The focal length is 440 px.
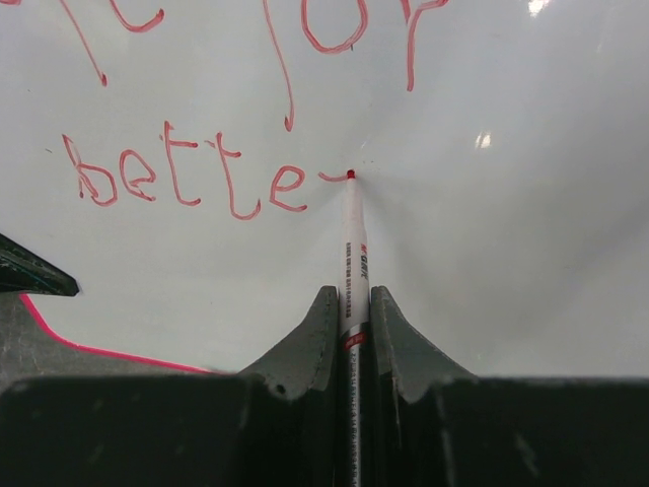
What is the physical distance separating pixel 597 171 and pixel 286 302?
0.166 meters

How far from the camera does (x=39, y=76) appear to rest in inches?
7.31

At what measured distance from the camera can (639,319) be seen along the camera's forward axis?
0.662 feet

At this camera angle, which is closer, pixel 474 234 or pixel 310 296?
pixel 474 234

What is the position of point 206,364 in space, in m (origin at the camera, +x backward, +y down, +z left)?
(-0.315, 0.085, 0.082)

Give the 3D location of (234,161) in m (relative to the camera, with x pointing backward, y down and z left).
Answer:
(-0.192, -0.035, 0.038)

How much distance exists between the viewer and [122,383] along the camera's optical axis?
0.036m

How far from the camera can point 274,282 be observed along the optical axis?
23.9cm

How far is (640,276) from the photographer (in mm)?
185

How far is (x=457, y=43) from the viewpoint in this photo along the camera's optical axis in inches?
5.54

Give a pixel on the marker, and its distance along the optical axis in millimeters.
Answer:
(355, 254), 143 millimeters

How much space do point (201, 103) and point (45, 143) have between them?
8.4 centimetres

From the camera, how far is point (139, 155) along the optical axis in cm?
20.1

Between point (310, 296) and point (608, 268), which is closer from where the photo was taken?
point (608, 268)

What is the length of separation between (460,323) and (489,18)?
152 mm

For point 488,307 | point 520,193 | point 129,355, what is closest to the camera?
point 520,193

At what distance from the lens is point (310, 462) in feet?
0.206

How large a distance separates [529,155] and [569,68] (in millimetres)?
33
